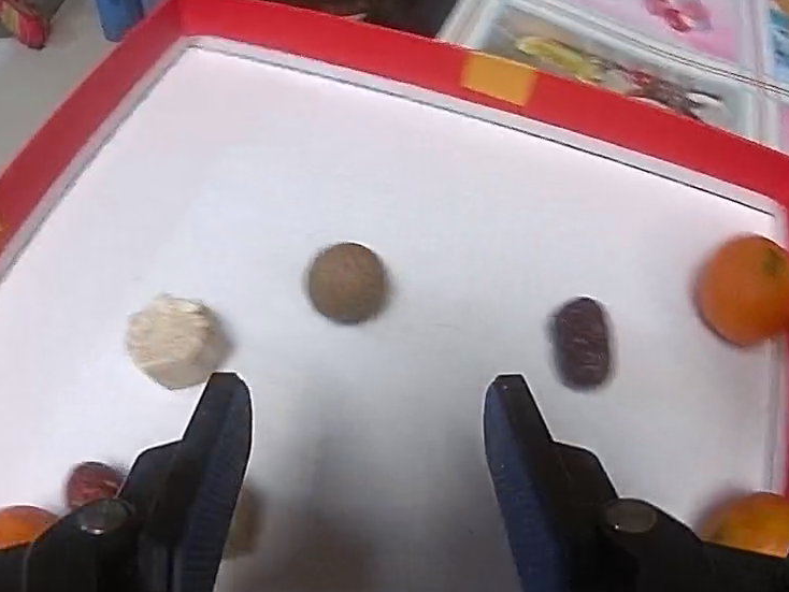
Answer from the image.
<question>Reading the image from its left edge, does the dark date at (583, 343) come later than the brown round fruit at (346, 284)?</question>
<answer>yes</answer>
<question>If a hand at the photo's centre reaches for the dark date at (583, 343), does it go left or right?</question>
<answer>right</answer>
